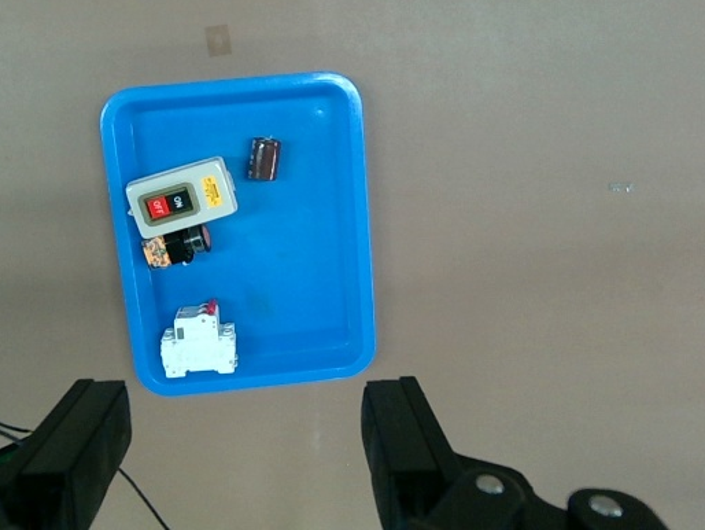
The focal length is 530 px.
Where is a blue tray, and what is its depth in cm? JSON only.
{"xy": [331, 326], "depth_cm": 61.1}
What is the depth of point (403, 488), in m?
0.14
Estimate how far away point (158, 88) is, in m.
0.53
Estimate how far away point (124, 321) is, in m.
0.60
